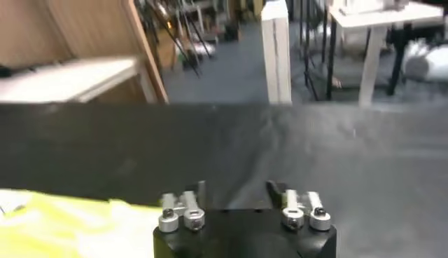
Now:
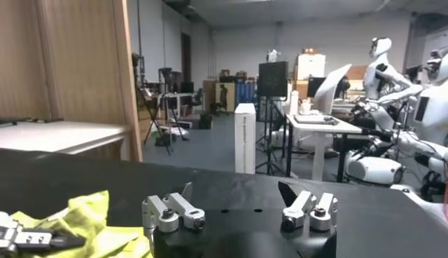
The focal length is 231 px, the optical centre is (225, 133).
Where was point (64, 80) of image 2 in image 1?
[64, 11]
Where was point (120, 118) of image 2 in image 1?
[133, 46]
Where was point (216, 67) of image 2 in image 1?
out of view
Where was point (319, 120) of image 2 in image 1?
[376, 8]
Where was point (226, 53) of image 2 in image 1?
out of view
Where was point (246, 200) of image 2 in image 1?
[279, 145]
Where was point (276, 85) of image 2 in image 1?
out of view
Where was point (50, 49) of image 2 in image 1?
out of view
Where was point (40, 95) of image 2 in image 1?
[50, 33]
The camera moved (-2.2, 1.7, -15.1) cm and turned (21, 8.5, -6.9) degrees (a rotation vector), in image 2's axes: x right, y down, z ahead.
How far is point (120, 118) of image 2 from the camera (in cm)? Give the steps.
In image 1: (133, 46)
Lens distortion: small
Without the rotation = (133, 46) rotated by (-21, -8.5, 6.9) degrees = (106, 120)
Shift in x = 106 − 120 = -14 px
Pixels from centre = 106 − 225 = -119 px
Depth = (focal length × move right − pixels from centre × move ahead) ÷ shift = (231 × (-2.2) − (-119) × (-15.1)) ÷ (-14) = (-508.2 − 1796.9) ÷ (-14) = -2305.1 ÷ (-14) = 164.7 cm
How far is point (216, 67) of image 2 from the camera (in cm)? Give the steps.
In image 1: out of view, so can't triangulate
Estimated depth ≈ 772.0 cm
